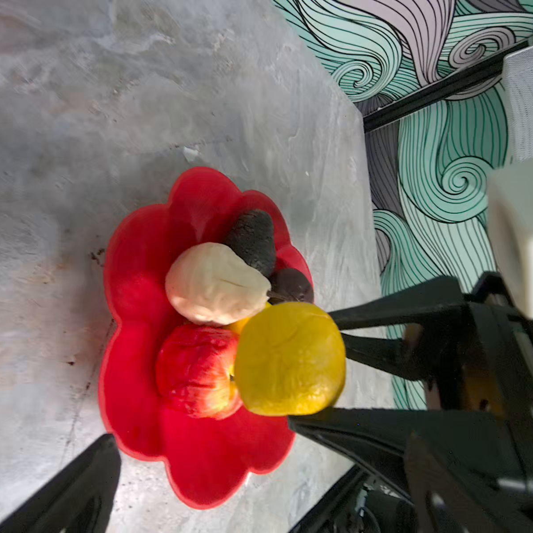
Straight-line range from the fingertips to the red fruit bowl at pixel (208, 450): 17.7 cm.
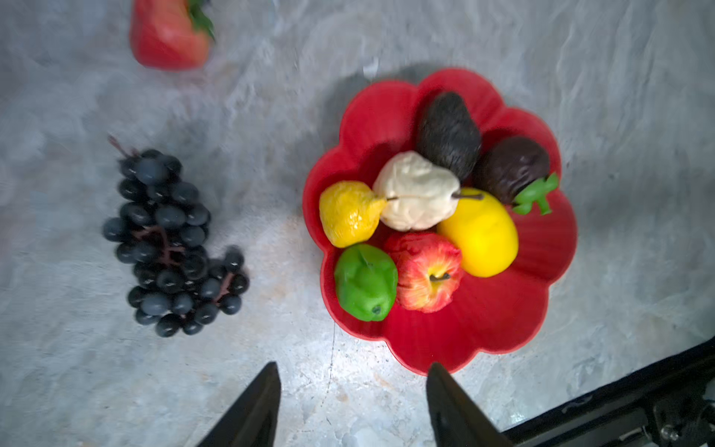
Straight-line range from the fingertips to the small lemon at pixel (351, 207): 12.1 cm.
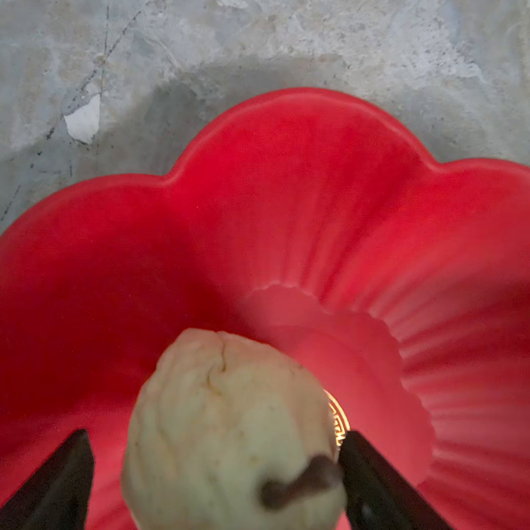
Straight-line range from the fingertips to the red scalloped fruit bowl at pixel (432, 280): 10.8 cm.
